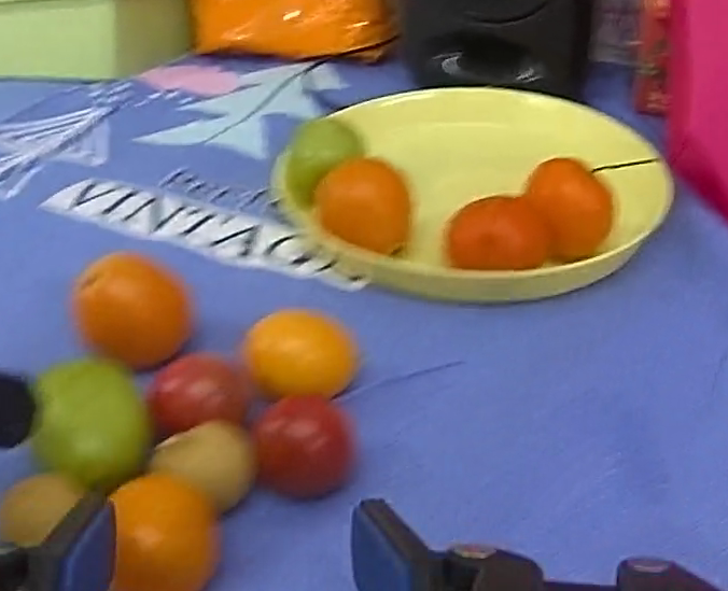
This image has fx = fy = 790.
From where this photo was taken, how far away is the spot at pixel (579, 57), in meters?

0.462 m

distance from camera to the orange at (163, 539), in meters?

0.173 m

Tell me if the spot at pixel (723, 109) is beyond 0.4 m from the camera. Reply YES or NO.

NO

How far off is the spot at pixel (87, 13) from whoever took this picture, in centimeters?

51.6 cm

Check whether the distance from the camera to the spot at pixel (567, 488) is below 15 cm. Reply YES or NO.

NO

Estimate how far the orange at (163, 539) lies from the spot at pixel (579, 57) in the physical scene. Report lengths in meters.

0.394 m

